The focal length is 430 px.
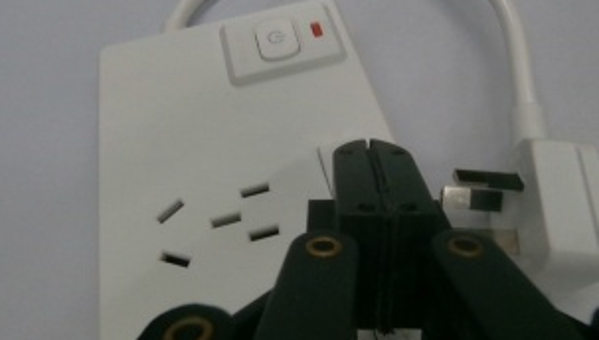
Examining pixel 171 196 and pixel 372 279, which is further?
pixel 171 196

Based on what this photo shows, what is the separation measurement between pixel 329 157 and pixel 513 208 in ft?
0.172

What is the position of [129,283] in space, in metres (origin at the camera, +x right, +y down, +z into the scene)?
(-0.042, 0.028, 0.110)

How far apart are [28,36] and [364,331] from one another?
19.4 cm

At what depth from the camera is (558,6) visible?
174 mm

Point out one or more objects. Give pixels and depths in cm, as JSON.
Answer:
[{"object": "square button", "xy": [275, 40], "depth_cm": 14.2}]

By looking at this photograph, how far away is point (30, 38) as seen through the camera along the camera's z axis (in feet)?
0.629

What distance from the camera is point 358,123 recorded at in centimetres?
12.7

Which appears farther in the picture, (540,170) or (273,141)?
(273,141)

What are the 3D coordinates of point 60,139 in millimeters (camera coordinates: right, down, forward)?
(-89, -12, 164)

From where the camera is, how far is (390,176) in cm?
8.8

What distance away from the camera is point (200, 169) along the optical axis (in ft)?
0.407

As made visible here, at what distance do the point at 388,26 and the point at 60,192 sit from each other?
5.56 inches

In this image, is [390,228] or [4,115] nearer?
[390,228]

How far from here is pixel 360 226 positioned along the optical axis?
0.252 ft

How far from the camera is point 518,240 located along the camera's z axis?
110mm

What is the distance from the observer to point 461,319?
5.9cm

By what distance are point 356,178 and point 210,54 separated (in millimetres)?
82
